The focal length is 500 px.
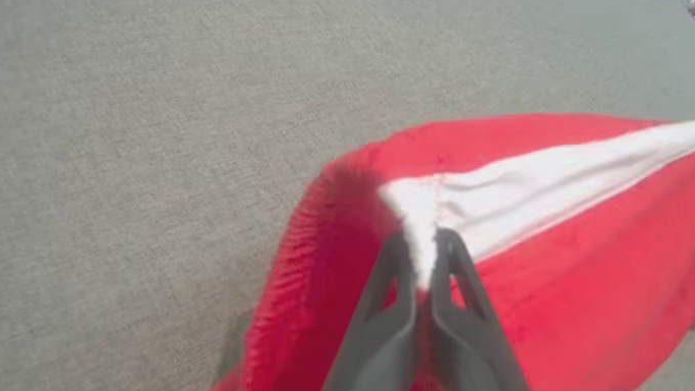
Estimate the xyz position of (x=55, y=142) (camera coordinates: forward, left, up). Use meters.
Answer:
(0.205, 0.108, 0.020)

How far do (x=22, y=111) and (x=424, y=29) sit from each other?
0.23 metres

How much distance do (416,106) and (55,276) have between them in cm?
18.8

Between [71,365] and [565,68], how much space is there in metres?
0.36

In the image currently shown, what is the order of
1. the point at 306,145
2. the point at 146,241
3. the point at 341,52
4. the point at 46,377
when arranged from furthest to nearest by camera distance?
the point at 341,52
the point at 306,145
the point at 146,241
the point at 46,377

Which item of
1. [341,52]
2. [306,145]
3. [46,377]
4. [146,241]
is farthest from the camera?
[341,52]

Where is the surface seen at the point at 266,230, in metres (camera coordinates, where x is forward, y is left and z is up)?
(0.213, 0.032, -0.015)

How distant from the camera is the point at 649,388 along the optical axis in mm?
246

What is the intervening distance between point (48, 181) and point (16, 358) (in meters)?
0.06

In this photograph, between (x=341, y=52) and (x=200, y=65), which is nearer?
(x=200, y=65)

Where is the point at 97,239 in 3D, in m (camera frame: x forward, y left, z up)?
(0.190, 0.086, -0.016)

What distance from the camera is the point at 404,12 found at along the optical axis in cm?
33.4

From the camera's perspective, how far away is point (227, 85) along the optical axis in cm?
24.7

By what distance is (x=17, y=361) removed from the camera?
0.16m

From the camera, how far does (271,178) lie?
22.6cm

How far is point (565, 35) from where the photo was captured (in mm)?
403

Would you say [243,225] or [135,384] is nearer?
[135,384]

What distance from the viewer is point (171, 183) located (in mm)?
210

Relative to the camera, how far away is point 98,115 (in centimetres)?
21.7

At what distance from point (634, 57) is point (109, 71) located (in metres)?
0.43

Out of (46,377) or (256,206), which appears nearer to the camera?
(46,377)

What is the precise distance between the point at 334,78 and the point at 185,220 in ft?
0.37

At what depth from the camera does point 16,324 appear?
169mm
